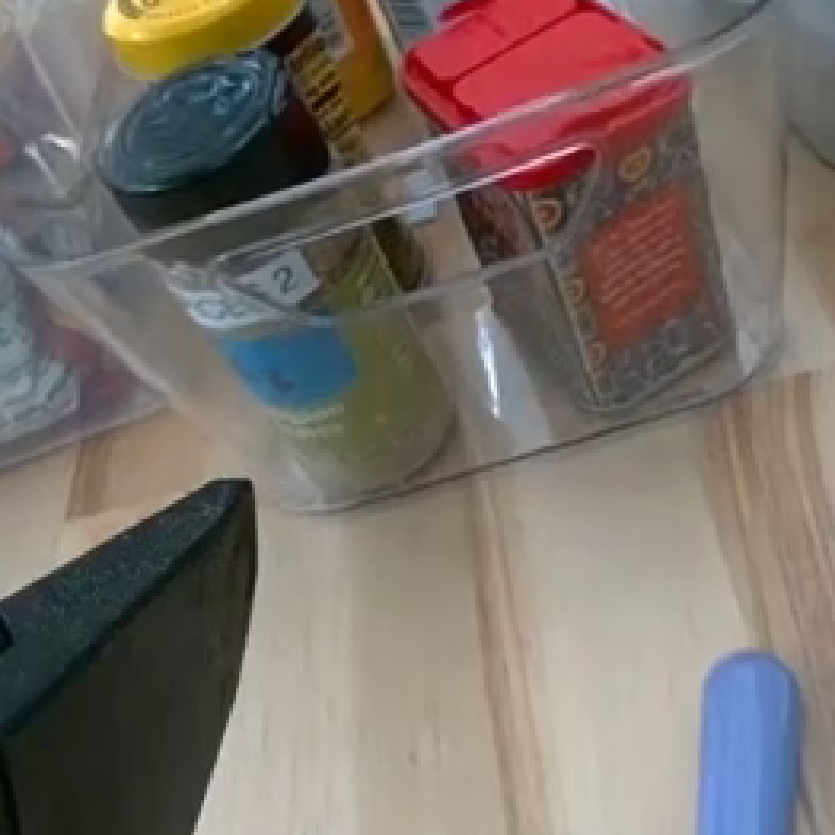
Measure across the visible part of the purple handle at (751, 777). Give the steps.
True size ≈ 1.7 cm
Edges: (700, 774), (799, 780)
Apparent size = √((799 − 700)² + (780 − 774)²) = 99 px
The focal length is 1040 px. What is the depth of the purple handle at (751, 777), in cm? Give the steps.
Depth = focal length × true size / apparent size = 1040 × 1.7 / 99 = 17.9 cm
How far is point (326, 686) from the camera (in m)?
0.234
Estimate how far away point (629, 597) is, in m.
0.225
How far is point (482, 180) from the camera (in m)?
0.194
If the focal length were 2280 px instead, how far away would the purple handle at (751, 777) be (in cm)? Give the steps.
Depth = focal length × true size / apparent size = 2280 × 1.7 / 99 = 39.2 cm
